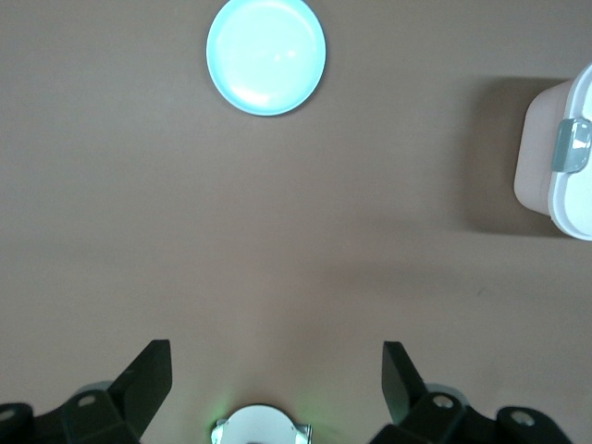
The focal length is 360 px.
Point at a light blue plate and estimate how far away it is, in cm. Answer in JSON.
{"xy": [265, 50], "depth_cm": 56.4}
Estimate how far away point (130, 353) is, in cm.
68.2
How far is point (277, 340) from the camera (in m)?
0.67
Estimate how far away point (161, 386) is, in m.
0.14
